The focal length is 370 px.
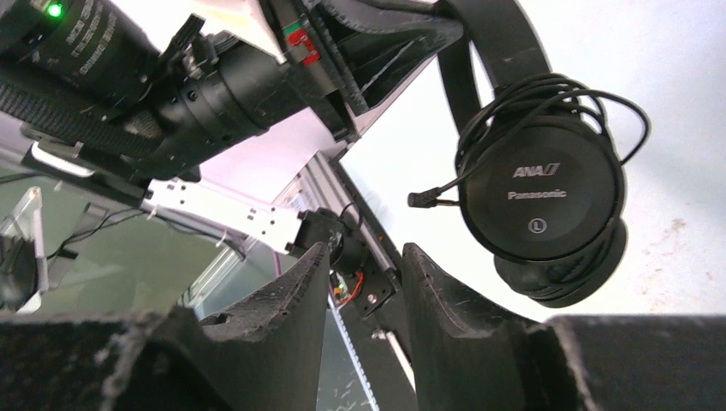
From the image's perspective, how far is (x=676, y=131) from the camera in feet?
1.337

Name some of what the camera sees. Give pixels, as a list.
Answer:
- cable plug (419, 199)

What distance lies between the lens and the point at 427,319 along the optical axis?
8.6cm

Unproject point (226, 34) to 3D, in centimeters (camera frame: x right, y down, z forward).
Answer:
(-7.1, -8.7, 18.6)

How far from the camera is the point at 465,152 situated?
17.1cm

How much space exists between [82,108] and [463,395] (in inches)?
7.38

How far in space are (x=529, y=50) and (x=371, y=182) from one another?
53.8 cm

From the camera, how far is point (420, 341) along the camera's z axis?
0.098 metres

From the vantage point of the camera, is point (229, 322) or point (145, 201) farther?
point (145, 201)

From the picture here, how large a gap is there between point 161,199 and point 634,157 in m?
0.570

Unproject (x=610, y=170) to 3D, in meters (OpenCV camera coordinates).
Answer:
(0.098, -0.014, 0.146)

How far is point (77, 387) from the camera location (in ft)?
0.101

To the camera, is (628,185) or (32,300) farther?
(32,300)

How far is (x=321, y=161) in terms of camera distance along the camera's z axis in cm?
81.6

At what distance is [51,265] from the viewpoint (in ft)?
2.254

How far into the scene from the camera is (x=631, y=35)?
48.3 centimetres

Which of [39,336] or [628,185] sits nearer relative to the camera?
[39,336]

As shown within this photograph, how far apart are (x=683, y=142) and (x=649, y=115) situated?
0.051 m
